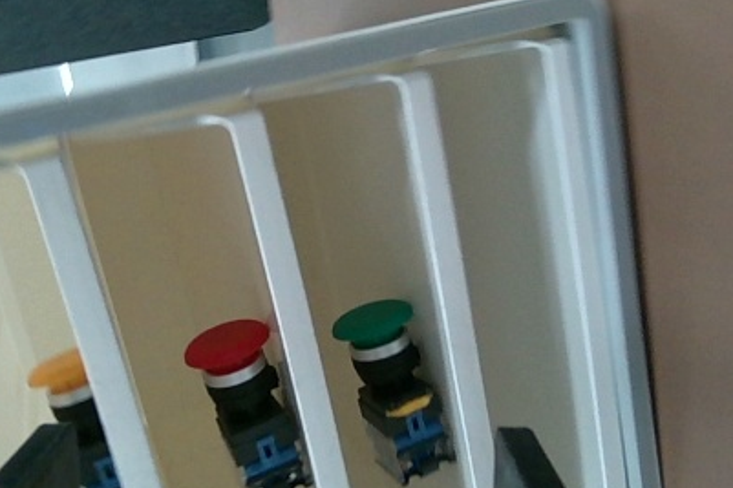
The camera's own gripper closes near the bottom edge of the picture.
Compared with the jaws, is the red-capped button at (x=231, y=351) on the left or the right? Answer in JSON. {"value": "left"}
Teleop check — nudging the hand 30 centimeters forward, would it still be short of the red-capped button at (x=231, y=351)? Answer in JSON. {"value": false}
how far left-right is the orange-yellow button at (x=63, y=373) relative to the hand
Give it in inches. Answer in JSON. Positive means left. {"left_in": 4.1}
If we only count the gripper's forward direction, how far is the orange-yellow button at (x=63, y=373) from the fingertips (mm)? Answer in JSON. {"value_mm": 137}
